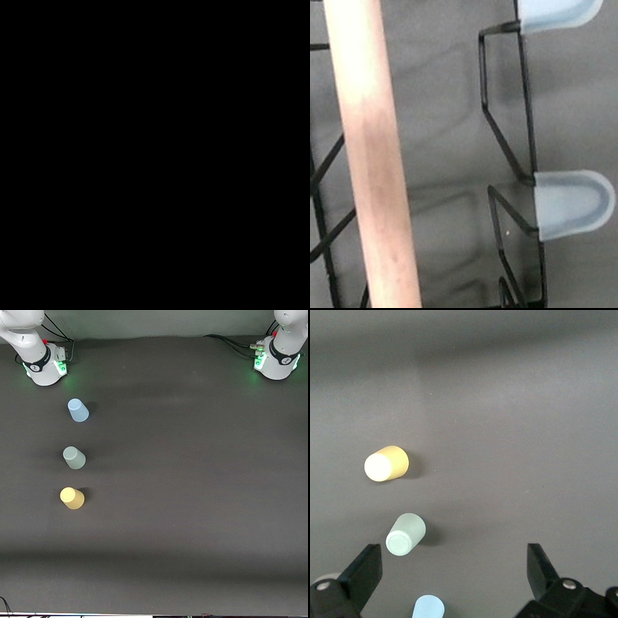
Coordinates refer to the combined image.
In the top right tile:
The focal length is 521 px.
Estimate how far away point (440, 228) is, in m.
0.315
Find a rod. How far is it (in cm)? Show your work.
Location: (371, 165)
Edges: (351, 181), (404, 172)
Apparent span = √((404 − 351)² + (181 − 172)²) = 54 px
Actual span ≈ 1.3 cm
Distance from the camera = focal length × actual span ÷ apparent span = 521 × 1.3 ÷ 54 = 12.5 cm
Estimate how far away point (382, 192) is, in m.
0.127
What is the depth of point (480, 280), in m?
0.323
